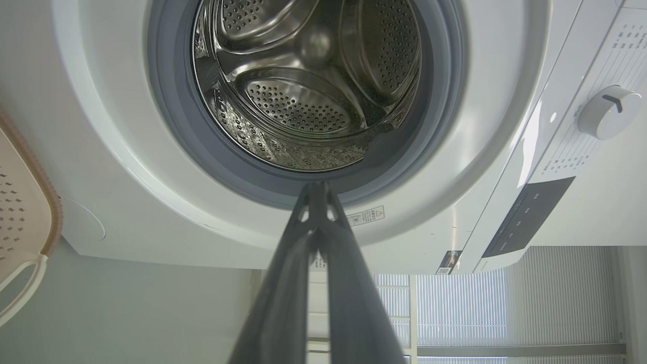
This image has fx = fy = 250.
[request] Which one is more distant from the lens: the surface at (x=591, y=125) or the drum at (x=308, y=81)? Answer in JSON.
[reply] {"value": "drum at (x=308, y=81)"}
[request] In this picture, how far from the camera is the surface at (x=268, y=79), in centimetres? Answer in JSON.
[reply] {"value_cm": 64.4}
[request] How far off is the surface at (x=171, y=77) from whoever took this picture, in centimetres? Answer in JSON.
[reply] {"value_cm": 27.3}
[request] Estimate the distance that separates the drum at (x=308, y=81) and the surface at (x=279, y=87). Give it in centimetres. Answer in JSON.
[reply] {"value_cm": 7.9}
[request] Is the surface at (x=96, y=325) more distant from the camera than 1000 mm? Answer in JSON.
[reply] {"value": false}
